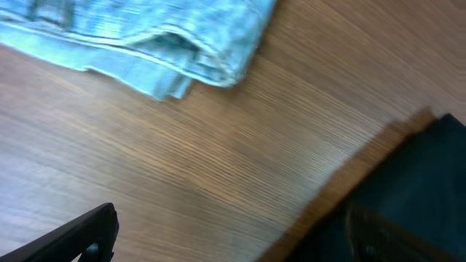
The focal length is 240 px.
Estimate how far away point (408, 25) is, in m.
0.232
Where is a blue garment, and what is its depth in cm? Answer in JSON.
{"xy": [145, 29], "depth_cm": 13.0}
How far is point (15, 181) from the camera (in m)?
0.184
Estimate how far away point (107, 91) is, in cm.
18.6
